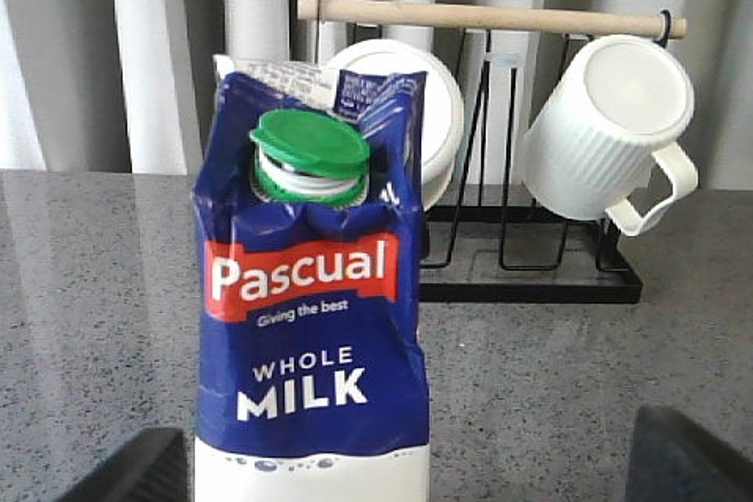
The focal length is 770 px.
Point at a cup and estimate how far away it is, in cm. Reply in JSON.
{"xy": [620, 106], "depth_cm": 43.3}
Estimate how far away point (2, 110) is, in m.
0.62
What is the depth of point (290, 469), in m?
0.22
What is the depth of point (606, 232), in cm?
57.7
